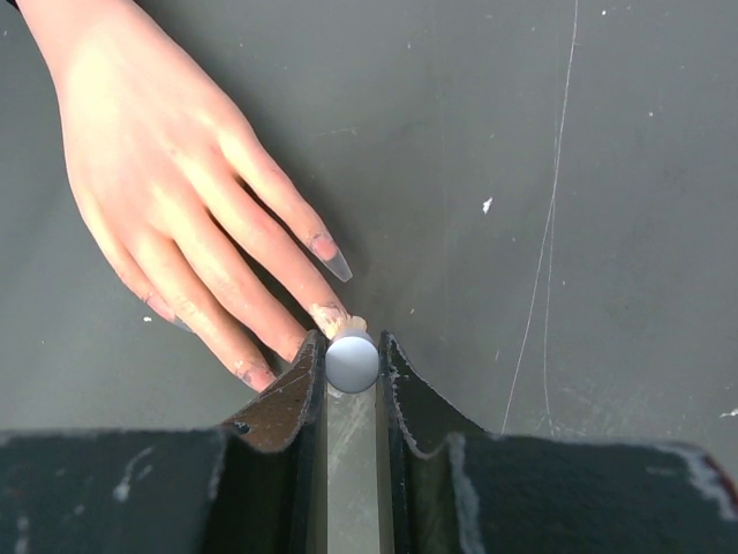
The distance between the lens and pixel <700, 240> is 0.165 m.
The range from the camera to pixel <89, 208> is 0.190 m.
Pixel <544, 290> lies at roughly 0.175 m from the camera.
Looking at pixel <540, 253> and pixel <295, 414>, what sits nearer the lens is pixel <295, 414>.
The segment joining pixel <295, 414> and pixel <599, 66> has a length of 0.180 m.
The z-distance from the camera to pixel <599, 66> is 0.179 m.
